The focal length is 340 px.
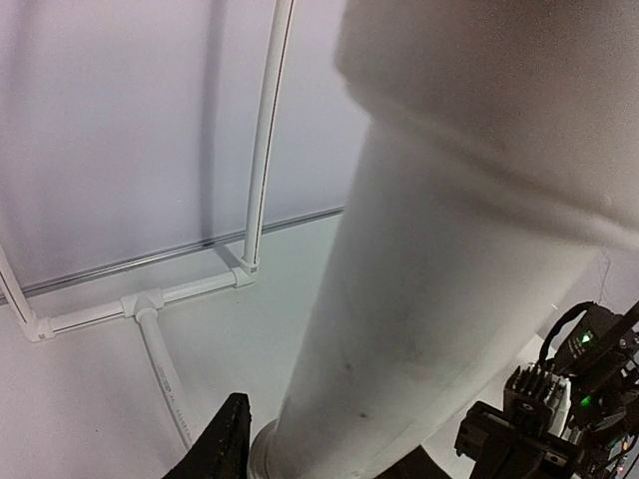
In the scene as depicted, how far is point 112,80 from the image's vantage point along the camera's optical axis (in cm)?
40.9

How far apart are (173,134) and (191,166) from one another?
72mm

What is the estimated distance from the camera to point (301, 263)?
666 millimetres

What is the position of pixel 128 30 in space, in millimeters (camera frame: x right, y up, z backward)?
(-263, 292, -381)

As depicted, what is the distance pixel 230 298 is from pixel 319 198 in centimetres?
36.5

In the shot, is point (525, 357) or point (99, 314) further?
point (525, 357)

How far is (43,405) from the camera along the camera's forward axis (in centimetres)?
31.2

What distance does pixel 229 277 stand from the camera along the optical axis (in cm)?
57.1

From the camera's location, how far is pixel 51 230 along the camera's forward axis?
0.461 meters

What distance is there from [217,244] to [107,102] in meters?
0.350

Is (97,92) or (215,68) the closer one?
(97,92)

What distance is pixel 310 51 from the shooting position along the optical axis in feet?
1.896

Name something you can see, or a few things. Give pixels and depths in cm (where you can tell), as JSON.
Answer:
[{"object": "floor run", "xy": [161, 364], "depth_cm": 42.2}, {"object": "pipe", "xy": [429, 300]}]

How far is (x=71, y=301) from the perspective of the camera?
466 millimetres

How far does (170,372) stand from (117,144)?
0.356 meters

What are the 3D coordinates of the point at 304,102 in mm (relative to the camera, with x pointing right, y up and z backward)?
(-14, 259, -638)

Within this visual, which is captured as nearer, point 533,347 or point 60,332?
point 60,332

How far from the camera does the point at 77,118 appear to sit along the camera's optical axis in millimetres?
405
